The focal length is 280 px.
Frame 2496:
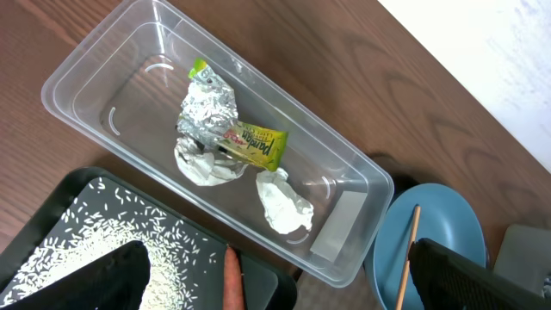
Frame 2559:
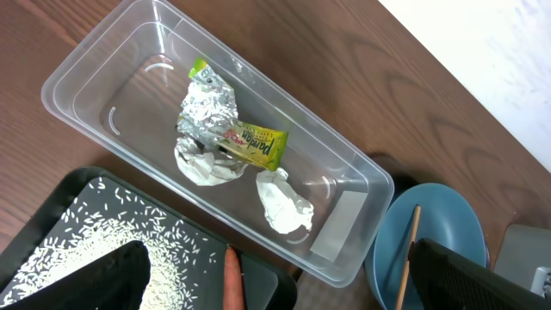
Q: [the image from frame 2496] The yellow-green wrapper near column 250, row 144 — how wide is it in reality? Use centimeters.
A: approx. 6.9 cm
